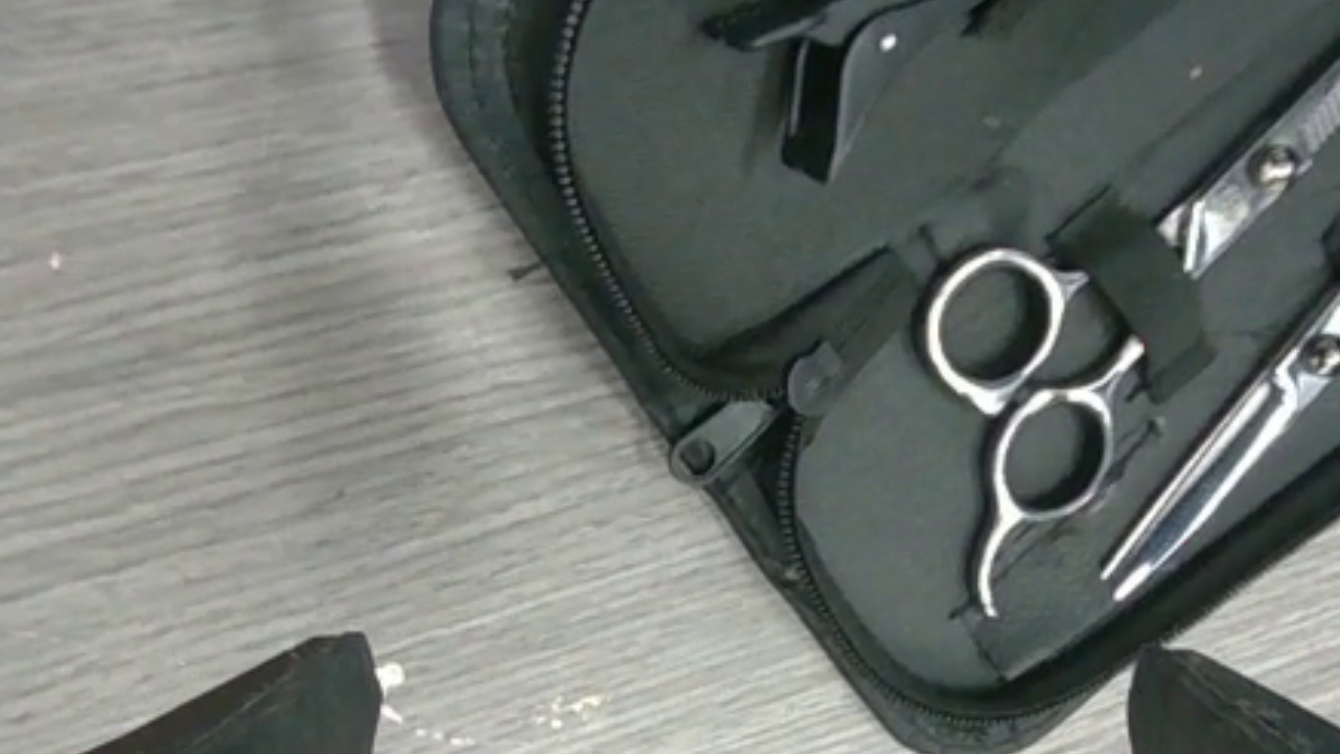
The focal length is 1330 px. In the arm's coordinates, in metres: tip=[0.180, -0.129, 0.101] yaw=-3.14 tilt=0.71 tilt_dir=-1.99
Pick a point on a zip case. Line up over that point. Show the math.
Zip case: pixel (1065, 111)
Spot straight below the gripper: (583, 489)
Offset right in the image ≈ 0.087 m
Offset up in the image ≈ 0.065 m
Image right, in the arm's axes = (cos(yaw), sin(yaw)) = (cos(-3.14), sin(-3.14)) = (-1.000, -0.002)
Image up, in the arm's axes = (-sin(yaw), cos(yaw)) = (0.002, -1.000)
Move = offset right × image right + offset up × image up = 0.087 × (-1.000, -0.002) + 0.065 × (0.002, -1.000) = (-0.087, -0.065) m
Goal = tip + move = (0.180, -0.129) + (-0.087, -0.065) = (0.093, -0.194) m
Length of the move = √((-0.087)² + (-0.065)²) = 0.109 m
Lined up before the move (within 0.02 m)? 0.109 ≥ 0.02, so no
